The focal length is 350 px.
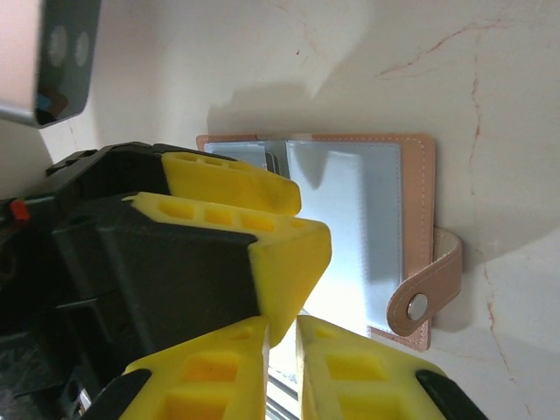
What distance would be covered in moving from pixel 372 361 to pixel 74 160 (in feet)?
0.442

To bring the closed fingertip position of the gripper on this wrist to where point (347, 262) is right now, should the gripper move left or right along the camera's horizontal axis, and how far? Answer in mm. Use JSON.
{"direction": "right", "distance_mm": 34}

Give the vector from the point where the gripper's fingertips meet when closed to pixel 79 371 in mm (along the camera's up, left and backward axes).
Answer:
(-13, 59, -4)

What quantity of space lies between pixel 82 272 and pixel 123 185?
0.067 meters

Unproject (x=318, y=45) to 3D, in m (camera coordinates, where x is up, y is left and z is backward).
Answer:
(0.075, -0.018, -0.155)

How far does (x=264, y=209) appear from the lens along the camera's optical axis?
158 mm

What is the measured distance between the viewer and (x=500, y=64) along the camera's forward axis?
11.2 cm

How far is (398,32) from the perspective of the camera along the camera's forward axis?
0.130 m

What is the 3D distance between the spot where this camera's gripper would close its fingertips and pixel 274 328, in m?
0.003

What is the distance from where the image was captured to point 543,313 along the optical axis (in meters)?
0.127

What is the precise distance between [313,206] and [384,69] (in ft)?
0.236

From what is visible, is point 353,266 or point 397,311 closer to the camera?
point 397,311

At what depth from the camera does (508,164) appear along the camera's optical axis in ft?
0.390

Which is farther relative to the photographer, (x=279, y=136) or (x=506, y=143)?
(x=279, y=136)

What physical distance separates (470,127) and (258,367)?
11.1 cm

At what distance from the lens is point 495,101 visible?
0.380ft

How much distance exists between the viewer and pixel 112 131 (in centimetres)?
34.9

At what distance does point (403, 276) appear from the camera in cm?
15.5

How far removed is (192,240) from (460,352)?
139mm

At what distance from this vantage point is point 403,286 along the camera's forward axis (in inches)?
4.52

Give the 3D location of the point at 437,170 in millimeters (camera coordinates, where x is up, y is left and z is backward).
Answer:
(16, -63, -137)

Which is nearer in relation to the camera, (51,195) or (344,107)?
(51,195)

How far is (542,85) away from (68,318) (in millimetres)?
155

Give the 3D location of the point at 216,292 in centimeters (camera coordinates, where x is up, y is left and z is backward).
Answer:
(-2.1, 1.6, -8.9)

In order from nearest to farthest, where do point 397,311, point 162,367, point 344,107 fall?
point 162,367 → point 397,311 → point 344,107

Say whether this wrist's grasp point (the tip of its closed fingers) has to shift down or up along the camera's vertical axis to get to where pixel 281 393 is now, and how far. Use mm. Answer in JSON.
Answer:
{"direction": "down", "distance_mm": 117}

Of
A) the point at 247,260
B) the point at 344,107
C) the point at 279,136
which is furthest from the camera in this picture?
the point at 279,136
